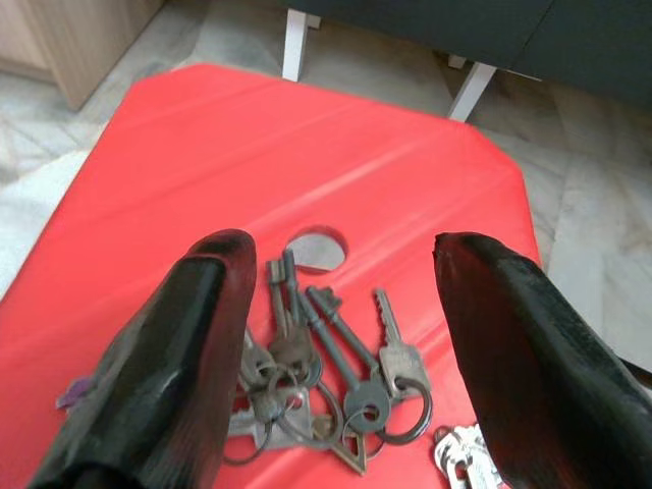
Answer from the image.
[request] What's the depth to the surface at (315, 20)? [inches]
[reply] about 40 inches
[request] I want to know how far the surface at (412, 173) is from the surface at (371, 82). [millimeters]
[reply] about 822 millimeters
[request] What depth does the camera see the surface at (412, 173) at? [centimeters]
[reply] about 26 centimeters
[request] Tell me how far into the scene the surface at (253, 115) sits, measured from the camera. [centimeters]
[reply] about 26 centimeters
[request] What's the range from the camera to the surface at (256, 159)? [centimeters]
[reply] about 24 centimeters
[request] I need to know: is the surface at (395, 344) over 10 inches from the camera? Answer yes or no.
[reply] no
